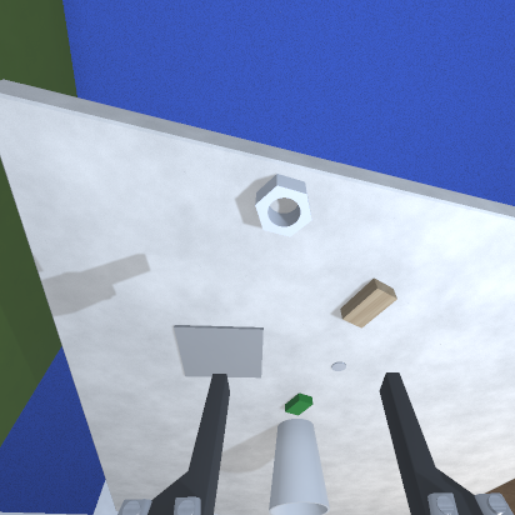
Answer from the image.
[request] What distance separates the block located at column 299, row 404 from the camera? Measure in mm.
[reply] 452 mm
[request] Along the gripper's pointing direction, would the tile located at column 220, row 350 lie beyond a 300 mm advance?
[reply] No
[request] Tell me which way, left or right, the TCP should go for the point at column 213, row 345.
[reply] Left
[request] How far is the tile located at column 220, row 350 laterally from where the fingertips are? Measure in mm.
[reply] Left: 85 mm
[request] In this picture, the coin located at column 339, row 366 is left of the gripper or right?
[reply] Right
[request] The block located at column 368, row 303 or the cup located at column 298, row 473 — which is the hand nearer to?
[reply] The block
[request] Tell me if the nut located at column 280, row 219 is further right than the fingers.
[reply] No
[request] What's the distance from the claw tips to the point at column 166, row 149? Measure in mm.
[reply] 190 mm
